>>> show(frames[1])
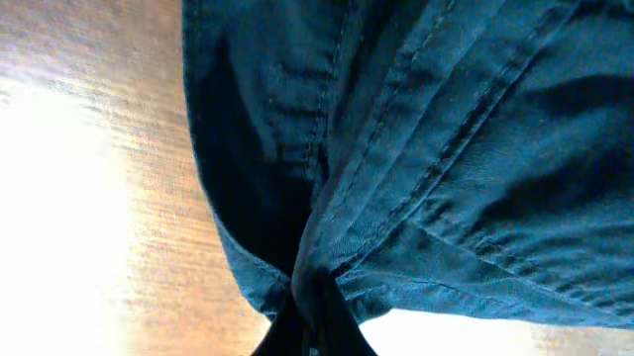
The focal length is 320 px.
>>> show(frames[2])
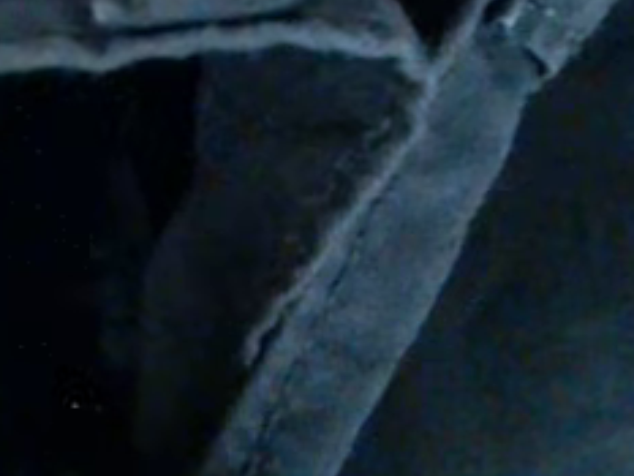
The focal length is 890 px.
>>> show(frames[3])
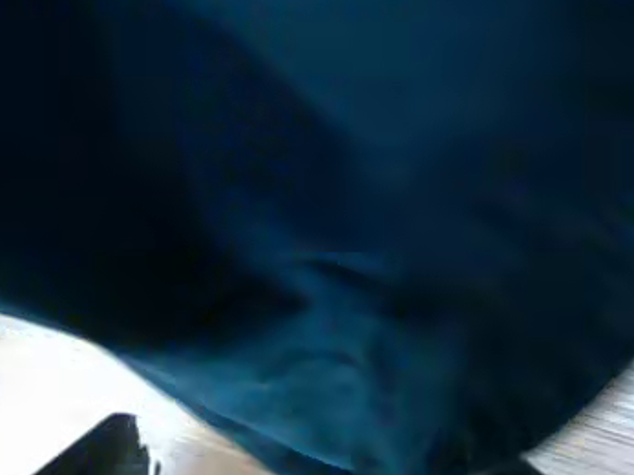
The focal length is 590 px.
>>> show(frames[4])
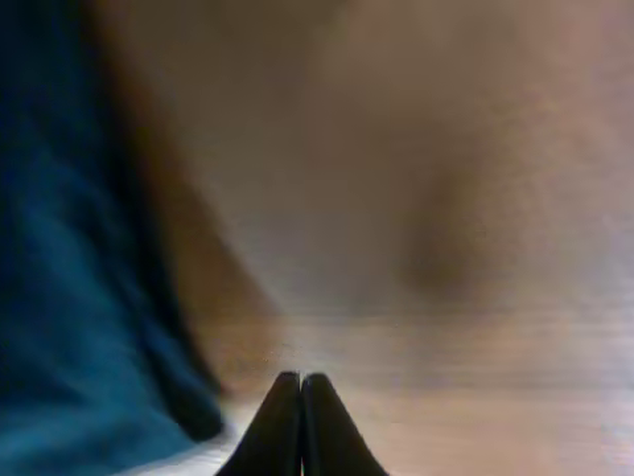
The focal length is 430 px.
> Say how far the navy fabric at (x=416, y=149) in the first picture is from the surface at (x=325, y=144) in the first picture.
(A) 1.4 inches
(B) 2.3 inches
A
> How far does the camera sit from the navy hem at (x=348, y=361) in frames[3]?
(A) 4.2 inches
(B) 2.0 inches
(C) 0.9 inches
A
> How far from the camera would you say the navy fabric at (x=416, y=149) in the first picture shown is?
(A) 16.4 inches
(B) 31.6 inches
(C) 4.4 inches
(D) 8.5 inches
C
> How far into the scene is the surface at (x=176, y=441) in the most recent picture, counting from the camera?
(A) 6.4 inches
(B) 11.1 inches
A
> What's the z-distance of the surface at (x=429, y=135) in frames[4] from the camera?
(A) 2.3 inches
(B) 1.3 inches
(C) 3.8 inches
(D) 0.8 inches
C
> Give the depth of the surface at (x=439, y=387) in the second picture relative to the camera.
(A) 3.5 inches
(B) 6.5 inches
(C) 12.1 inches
B
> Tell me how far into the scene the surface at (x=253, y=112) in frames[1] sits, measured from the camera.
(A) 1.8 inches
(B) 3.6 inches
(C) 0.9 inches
B
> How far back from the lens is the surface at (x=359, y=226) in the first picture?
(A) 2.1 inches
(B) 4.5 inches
B
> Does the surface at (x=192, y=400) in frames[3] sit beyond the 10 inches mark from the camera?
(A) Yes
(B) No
B
